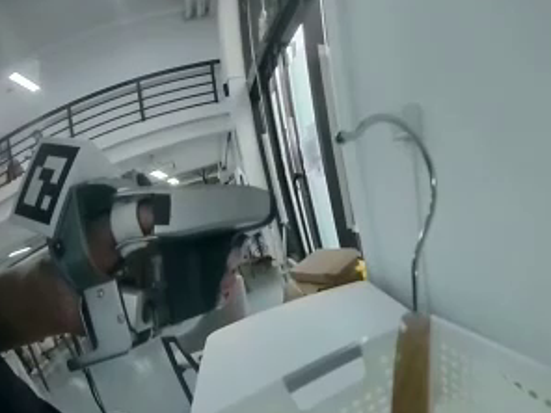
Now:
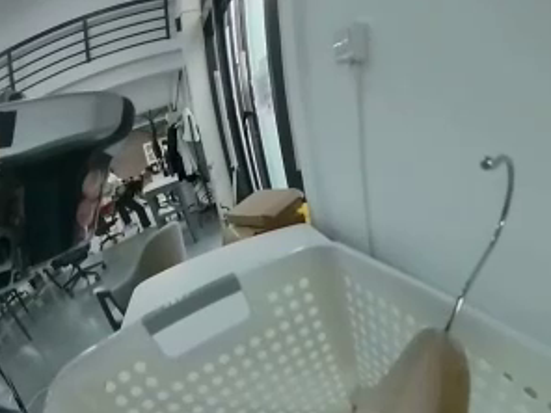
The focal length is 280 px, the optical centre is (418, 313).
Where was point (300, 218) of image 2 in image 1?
[359, 275]
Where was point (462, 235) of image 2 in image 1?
[517, 292]
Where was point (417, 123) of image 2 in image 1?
[472, 195]
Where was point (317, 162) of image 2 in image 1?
[374, 226]
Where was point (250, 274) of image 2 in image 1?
[369, 342]
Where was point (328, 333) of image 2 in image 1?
hidden
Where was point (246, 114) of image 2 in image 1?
[296, 175]
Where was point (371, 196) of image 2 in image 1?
[428, 257]
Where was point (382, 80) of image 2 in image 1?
[437, 156]
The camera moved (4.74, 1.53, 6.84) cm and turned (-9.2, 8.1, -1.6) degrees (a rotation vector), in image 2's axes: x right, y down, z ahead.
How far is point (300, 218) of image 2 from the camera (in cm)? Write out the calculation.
Match in image 1: (359, 275)
Lens distortion: too large to triangulate
Depth by eye ≈ 100.0 cm
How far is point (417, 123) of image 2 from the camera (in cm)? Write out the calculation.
Match in image 1: (472, 195)
Lens distortion: too large to triangulate
Depth by eye ≈ 48.2 cm
